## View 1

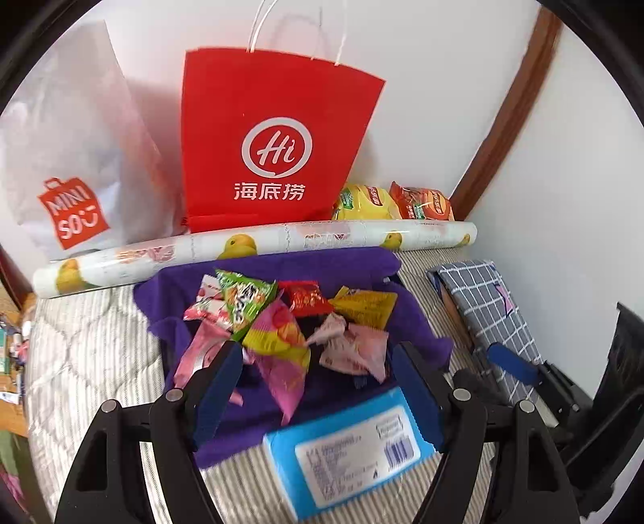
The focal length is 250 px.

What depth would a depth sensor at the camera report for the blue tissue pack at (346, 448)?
0.179 m
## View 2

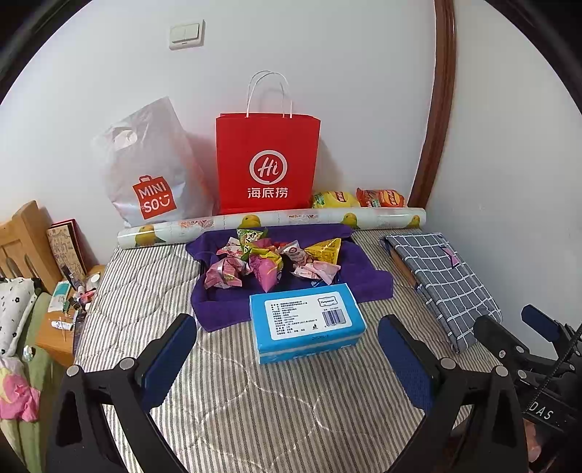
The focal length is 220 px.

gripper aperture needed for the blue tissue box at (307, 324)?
0.097 m
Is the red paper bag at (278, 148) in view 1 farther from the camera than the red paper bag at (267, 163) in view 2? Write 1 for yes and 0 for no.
0
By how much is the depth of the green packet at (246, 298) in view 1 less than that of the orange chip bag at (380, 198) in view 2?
0.420 m
